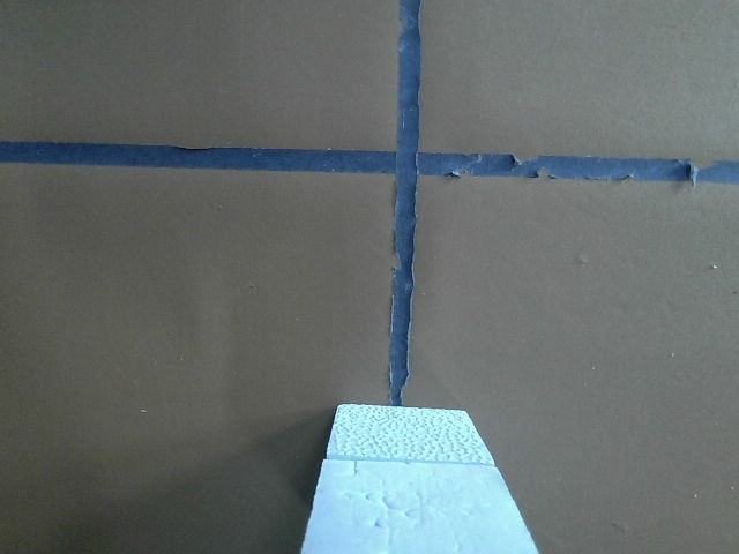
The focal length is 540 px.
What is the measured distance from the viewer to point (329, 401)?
0.273 metres

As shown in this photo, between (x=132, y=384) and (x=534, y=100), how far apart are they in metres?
0.245

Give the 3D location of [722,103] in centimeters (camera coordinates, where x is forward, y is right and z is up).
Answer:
(26.3, 17.3, 8.7)

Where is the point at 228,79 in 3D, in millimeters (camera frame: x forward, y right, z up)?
(262, -69, 98)

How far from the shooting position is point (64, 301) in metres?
0.269

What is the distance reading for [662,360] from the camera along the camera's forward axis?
27.1 cm

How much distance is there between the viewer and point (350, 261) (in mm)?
268

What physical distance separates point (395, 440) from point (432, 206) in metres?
0.113

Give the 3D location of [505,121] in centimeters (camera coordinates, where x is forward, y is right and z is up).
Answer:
(26.3, 6.6, 7.8)

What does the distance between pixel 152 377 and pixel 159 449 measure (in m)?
0.037

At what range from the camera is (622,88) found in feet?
0.860

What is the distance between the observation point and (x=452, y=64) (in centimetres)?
26.1

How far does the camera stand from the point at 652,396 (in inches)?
10.71

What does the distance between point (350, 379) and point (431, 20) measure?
0.594 ft

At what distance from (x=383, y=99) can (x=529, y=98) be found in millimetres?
71

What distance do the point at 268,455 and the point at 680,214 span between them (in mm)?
240

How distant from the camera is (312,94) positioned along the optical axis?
263 mm

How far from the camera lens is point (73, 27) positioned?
259mm
